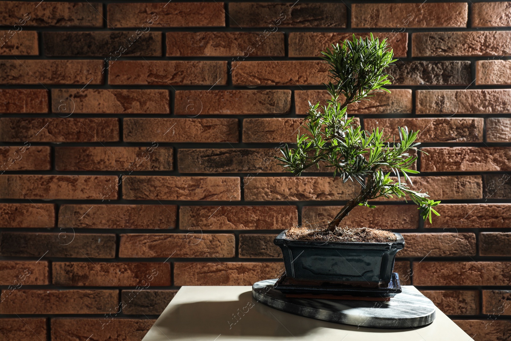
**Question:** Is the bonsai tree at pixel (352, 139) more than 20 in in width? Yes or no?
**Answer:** No.

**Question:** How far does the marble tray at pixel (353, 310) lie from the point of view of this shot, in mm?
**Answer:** 617 mm.

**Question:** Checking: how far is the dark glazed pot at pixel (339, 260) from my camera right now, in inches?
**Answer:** 25.3 in.

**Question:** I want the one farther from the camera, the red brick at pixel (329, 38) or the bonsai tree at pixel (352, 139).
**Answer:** The red brick.

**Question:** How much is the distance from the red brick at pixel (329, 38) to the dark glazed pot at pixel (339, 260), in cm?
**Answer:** 48.0 cm.

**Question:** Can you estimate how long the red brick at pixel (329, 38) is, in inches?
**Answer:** 9.7 in.

